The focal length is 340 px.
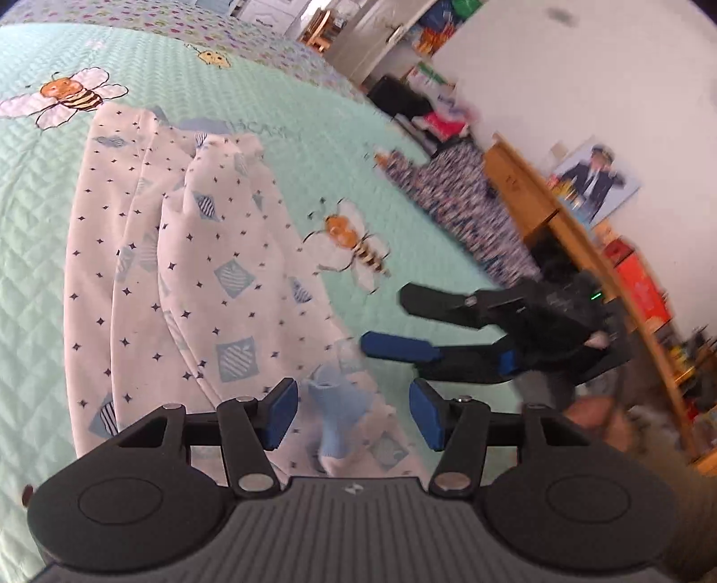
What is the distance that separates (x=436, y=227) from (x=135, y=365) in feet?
1.732

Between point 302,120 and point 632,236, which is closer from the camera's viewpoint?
point 302,120

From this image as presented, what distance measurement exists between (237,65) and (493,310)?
2.345 feet

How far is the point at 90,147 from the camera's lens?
20.2 cm

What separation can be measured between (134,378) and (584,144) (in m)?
2.121

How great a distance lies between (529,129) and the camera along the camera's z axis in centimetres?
161.9

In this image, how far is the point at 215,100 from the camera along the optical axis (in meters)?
0.399

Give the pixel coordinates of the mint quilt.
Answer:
[41, 251]

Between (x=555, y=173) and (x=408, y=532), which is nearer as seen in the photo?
(x=408, y=532)

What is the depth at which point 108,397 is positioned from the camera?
0.126 meters

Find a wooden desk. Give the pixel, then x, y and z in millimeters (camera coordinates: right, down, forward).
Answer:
(560, 224), at (827, -314, 1115)

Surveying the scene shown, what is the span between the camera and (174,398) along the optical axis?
0.150 meters

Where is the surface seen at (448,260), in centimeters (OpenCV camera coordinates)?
(15.0, -6.8, 50.6)

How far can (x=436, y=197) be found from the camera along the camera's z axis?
1.816 feet

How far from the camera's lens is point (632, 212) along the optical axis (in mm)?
1262

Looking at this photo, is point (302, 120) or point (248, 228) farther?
point (302, 120)

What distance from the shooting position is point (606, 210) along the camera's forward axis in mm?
1346

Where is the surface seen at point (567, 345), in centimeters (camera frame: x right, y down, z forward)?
(14.7, 2.8, 19.2)

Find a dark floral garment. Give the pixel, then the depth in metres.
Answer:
(457,211), 0.547 metres

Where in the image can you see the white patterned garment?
[197, 287]

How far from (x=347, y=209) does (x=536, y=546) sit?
0.400 meters
